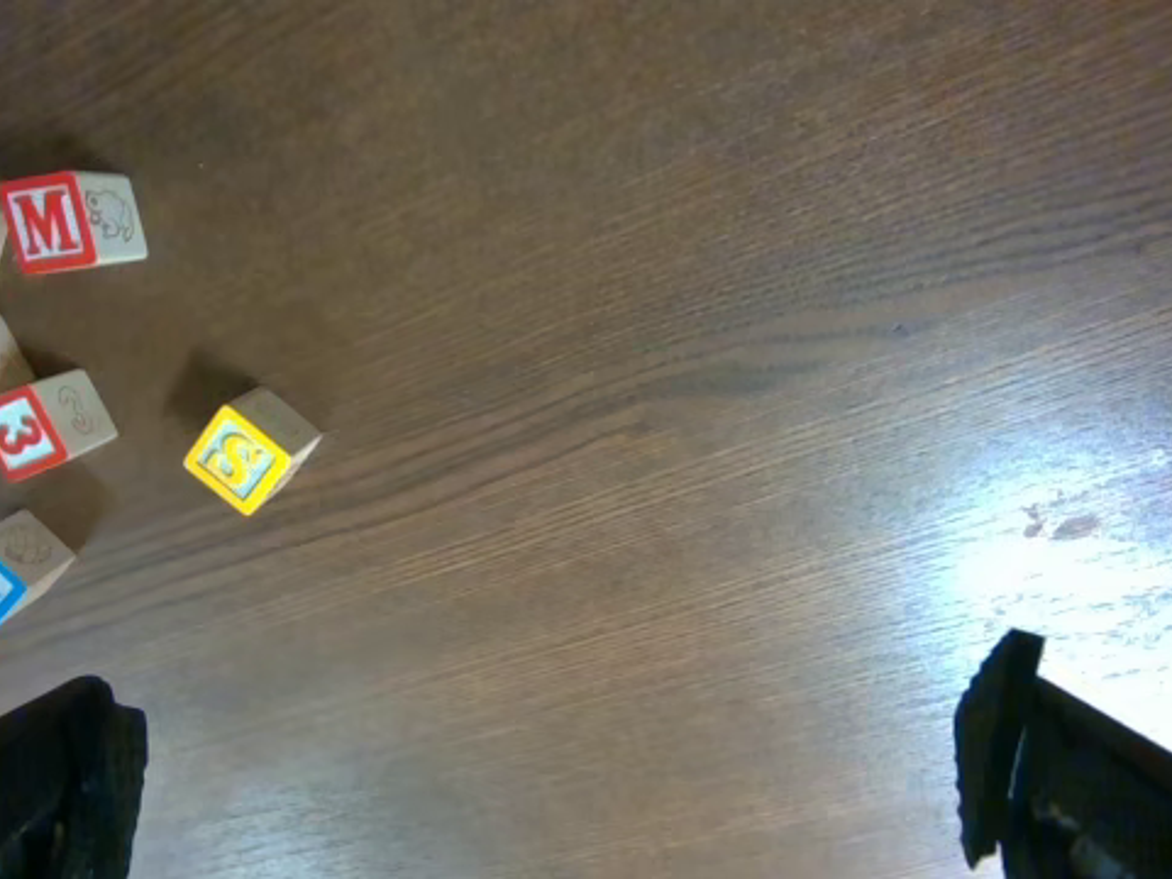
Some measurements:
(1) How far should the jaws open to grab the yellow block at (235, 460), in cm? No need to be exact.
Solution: Approx. 3 centimeters
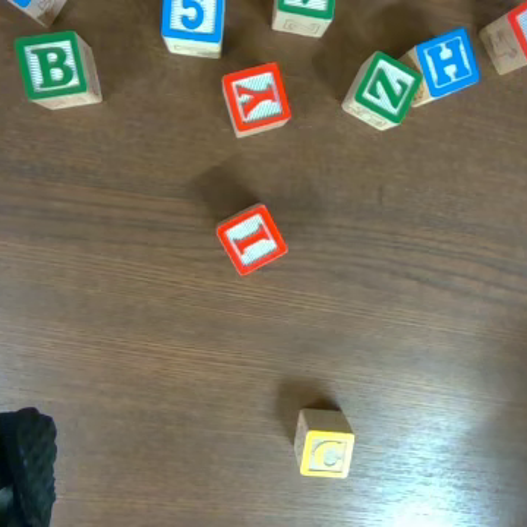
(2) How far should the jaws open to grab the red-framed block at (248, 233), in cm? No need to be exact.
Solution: Approx. 3 centimeters
